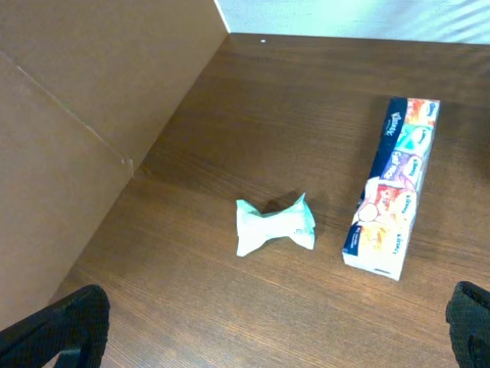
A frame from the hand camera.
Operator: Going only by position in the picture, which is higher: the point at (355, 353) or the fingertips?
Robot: the fingertips
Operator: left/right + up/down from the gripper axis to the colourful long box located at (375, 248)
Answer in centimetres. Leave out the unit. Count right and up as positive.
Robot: 10.6, -17.6
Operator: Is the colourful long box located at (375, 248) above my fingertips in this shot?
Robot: yes
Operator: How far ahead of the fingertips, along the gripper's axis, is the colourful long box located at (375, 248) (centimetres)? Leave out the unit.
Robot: 26.0
